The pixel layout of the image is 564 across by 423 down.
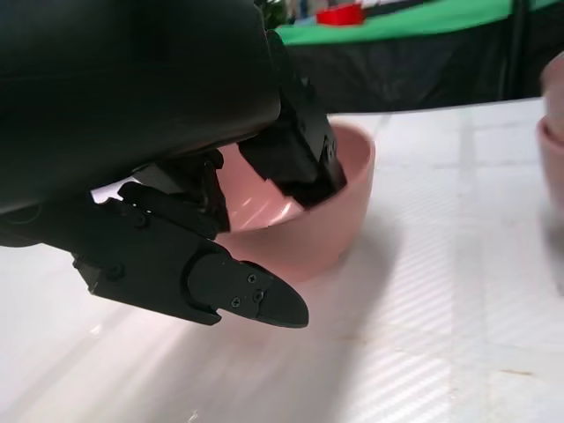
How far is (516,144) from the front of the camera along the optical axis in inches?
11.32

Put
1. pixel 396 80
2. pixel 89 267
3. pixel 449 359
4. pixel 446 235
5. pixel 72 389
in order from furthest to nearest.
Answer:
pixel 396 80 > pixel 446 235 > pixel 72 389 > pixel 449 359 > pixel 89 267

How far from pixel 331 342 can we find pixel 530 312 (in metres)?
0.081

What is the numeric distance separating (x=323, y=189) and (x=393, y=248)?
8.5cm

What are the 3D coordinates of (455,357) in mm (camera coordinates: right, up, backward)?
(62, -54, -127)

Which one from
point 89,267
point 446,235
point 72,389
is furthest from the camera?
point 446,235

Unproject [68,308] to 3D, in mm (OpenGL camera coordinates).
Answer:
(-128, -57, -202)

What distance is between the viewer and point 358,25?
0.691 m

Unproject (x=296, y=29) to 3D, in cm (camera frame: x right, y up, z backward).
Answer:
(2.2, 40.0, -76.1)

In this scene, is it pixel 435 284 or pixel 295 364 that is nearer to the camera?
pixel 295 364

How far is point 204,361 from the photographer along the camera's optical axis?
14.9 cm

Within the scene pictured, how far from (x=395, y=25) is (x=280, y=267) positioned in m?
0.660

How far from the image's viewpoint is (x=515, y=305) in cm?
14.4

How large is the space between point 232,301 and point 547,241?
0.542 ft

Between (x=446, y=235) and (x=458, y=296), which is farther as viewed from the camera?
(x=446, y=235)

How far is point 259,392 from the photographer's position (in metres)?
0.131

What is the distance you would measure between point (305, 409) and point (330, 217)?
2.71 inches

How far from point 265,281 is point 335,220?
0.134ft

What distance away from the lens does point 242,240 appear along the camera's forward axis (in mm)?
131

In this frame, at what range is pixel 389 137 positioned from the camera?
367 millimetres

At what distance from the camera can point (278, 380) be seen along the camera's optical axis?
13.4cm

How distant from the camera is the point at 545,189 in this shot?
21.8 centimetres

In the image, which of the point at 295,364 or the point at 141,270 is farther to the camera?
the point at 295,364
